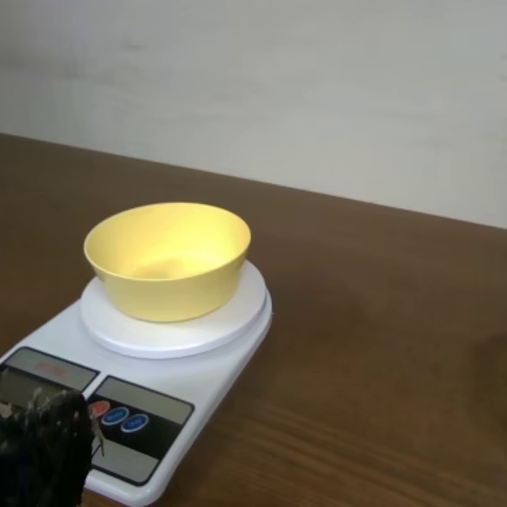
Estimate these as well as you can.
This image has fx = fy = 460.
Compared with the jaws, the bowl at (168, 248) is off to the left.
Compared with the jaws, the scale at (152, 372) is off to the left.
The distance between the lens and the scale is 30.6 centimeters.
Looking down the gripper's axis, the fingertips are behind the bowl at (168, 248) by 28.7 centimeters.
